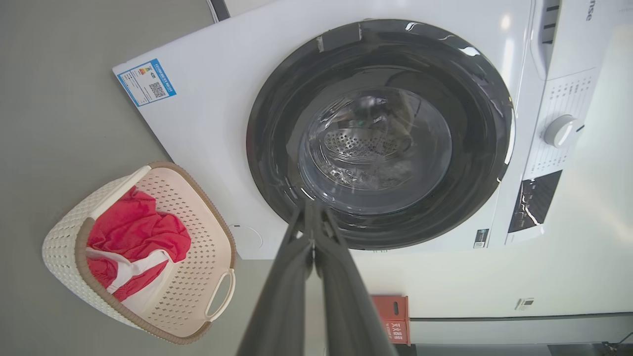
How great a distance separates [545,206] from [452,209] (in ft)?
0.600

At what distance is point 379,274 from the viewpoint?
4.747 ft

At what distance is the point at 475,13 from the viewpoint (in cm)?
31.9

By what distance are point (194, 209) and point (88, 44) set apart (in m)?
0.385

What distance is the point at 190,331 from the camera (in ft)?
1.397

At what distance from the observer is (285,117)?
450mm

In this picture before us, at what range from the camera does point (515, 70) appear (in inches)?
13.55

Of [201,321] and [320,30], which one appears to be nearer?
[320,30]

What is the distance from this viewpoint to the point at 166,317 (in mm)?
449

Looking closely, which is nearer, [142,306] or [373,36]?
[373,36]

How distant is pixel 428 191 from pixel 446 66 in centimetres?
25.4

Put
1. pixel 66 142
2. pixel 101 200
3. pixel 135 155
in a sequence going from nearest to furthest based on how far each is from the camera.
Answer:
pixel 101 200
pixel 66 142
pixel 135 155

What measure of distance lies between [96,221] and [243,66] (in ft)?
1.184

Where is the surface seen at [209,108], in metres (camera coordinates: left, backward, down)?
(0.209, -0.479, -0.123)

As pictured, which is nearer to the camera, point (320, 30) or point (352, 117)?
point (320, 30)

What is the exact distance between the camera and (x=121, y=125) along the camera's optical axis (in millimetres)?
492

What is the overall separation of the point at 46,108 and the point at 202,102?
0.799 feet

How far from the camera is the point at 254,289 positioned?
2.751 feet

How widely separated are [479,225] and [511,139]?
0.220 metres

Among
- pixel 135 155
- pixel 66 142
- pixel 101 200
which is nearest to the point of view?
pixel 101 200

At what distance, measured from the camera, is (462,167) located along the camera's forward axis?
17.54 inches

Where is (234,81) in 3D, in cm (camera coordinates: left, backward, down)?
(14.5, -43.6, -16.2)

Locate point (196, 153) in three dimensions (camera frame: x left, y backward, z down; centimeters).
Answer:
(27.2, -55.3, -3.9)
